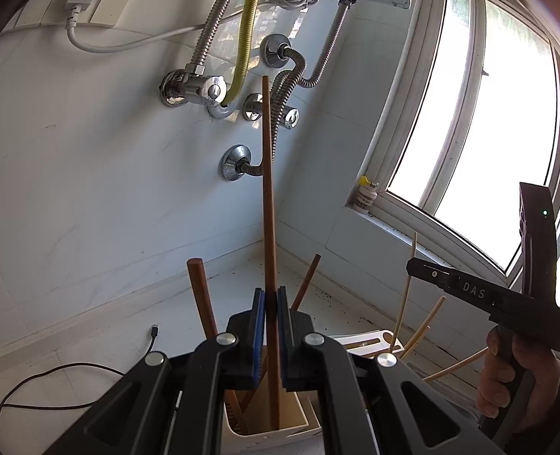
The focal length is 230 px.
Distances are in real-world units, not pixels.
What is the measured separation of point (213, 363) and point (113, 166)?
241 mm

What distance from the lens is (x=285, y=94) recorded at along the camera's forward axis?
25.7 cm

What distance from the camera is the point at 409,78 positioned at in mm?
411

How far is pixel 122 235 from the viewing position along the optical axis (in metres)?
0.252

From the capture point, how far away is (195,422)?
39 mm

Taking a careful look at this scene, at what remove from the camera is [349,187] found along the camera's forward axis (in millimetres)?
494

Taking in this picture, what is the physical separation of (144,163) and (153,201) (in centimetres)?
5.9

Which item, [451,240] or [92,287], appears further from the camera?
[451,240]

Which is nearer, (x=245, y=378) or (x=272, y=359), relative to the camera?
(x=245, y=378)

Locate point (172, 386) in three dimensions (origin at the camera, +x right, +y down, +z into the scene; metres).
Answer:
(-0.037, 0.054, 0.059)

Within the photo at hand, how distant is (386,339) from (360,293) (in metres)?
0.308

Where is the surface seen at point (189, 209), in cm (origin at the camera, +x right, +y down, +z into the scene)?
(-14.1, -3.0, 33.9)

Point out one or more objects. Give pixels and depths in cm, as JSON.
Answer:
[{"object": "white speckled countertop", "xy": [91, 348], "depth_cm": 21.6}, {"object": "cream plastic utensil caddy", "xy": [303, 425], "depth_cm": 11.4}, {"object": "long dark-brown wooden chopstick", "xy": [268, 199], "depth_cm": 13.1}]

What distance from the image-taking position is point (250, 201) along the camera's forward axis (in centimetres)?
46.9

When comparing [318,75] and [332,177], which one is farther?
[332,177]

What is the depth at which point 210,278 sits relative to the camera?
0.462 meters

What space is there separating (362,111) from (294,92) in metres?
0.161

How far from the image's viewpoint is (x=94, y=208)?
20.0cm
